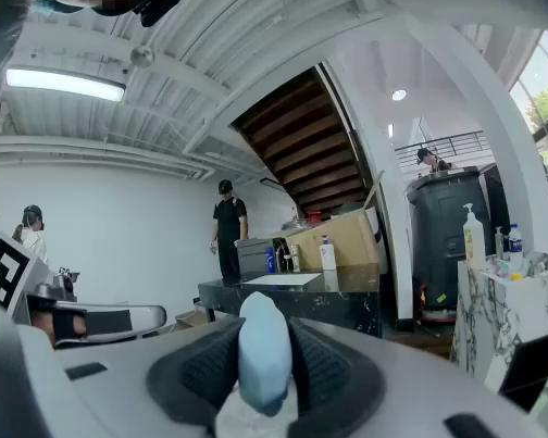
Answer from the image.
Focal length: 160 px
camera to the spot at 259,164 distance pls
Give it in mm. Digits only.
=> 3532
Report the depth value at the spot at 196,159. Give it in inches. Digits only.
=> 107.2
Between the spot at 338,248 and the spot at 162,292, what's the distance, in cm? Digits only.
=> 272.9
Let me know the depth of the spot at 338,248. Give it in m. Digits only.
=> 0.944
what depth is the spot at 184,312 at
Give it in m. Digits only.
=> 2.359
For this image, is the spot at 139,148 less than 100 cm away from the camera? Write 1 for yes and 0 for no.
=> 0
